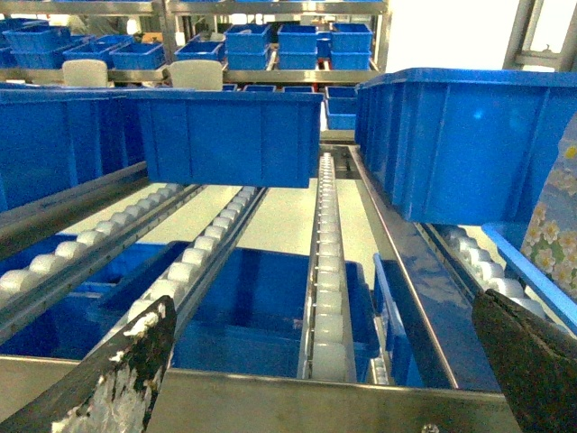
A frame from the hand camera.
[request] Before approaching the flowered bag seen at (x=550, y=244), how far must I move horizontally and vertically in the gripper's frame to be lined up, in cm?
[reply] It's 21.2 centimetres right and 10.3 centimetres down.
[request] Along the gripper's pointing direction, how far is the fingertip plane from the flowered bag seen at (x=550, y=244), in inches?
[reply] That'd be 7.2 inches.
